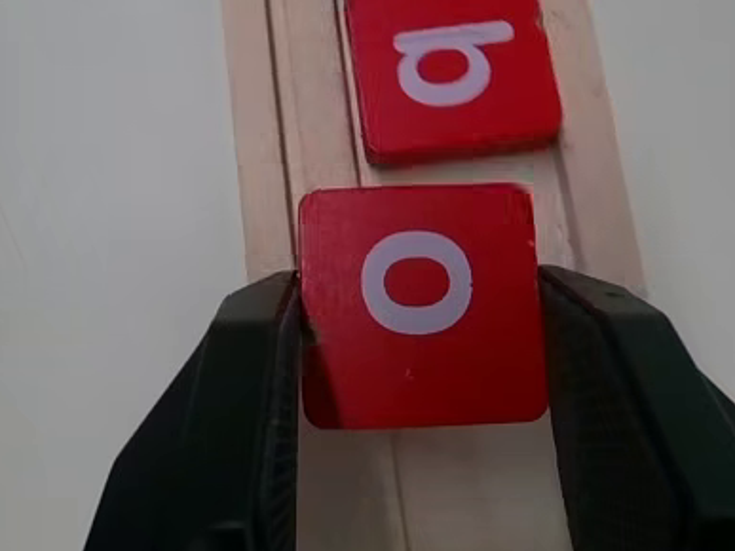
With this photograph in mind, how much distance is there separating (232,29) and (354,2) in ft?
0.071

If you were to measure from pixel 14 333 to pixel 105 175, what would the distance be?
3.1 cm

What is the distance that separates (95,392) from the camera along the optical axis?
126 millimetres

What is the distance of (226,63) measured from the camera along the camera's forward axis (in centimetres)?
12.3

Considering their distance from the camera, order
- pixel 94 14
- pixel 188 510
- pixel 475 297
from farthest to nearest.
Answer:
pixel 94 14
pixel 475 297
pixel 188 510

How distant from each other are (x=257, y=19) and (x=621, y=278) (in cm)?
7.3

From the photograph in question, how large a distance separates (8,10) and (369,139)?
0.244 ft

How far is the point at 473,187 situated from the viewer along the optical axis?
3.88 inches

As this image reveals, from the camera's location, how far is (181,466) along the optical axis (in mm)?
65

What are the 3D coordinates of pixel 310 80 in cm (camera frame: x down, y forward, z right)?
(-3.2, 12.0, -0.9)

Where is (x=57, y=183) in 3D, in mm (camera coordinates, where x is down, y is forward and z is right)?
(-16, 129, -55)

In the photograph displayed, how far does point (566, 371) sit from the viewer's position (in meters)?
0.089

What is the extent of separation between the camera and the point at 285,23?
0.396ft

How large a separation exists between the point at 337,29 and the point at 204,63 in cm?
2.5

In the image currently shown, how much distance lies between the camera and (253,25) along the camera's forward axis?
122mm

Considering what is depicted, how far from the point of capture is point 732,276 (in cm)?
12.7

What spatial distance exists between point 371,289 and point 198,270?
0.138ft

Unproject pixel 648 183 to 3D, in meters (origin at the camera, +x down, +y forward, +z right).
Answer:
(-0.016, 0.127, 0.047)

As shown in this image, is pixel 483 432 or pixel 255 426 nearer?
pixel 255 426

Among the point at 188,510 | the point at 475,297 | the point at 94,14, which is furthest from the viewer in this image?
the point at 94,14

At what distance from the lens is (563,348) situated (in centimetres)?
9.1

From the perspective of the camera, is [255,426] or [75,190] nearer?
[255,426]
